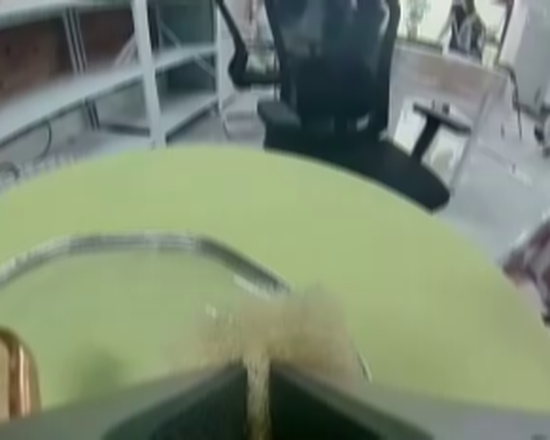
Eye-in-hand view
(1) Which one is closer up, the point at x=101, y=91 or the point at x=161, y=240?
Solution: point at x=161, y=240
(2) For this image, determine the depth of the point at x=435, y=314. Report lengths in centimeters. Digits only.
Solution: 18.2
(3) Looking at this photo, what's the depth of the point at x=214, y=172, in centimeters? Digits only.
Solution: 30.0
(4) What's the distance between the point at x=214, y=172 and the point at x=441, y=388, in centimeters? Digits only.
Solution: 27.2
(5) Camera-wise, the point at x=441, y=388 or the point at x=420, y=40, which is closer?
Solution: point at x=441, y=388
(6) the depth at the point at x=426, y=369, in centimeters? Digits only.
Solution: 15.1
